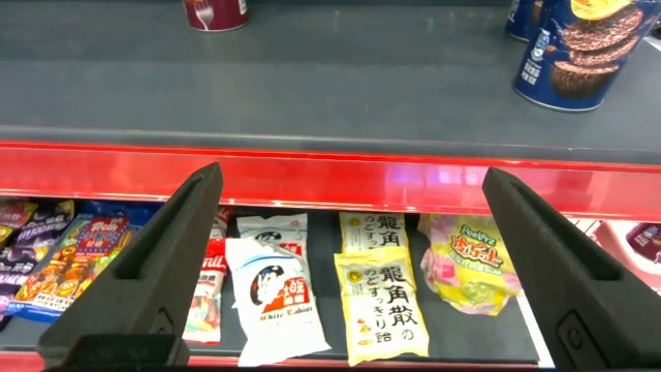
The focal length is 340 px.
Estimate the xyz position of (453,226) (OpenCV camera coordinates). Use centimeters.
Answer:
(15.3, 4.4, 42.0)

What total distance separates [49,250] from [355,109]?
1.808 feet

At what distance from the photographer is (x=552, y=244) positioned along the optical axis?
0.091 meters

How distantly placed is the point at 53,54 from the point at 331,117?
254 mm

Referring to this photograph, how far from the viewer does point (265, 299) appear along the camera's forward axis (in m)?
0.448

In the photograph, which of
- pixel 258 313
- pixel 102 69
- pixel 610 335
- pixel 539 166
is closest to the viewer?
pixel 610 335

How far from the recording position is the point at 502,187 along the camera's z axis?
0.119 metres

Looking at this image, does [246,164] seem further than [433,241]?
No

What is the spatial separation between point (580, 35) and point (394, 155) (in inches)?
5.13

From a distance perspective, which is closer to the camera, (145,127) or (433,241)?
(145,127)

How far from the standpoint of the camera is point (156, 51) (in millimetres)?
283

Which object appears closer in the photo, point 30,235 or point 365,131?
point 365,131

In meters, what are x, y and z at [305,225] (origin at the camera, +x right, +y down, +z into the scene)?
(-0.043, 0.057, 0.559)

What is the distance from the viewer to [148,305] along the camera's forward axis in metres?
0.072

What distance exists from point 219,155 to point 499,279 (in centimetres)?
37.8

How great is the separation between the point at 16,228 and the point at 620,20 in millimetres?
789

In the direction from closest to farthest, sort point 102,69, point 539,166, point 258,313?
point 539,166
point 102,69
point 258,313

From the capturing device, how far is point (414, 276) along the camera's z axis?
1.693 feet

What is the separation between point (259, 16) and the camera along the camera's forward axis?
33.8 centimetres

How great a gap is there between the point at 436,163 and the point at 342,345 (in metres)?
0.338

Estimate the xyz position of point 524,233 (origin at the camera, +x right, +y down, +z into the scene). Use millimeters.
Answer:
(60, 13, 104)

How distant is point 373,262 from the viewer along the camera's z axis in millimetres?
506

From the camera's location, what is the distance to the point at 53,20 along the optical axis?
335 millimetres
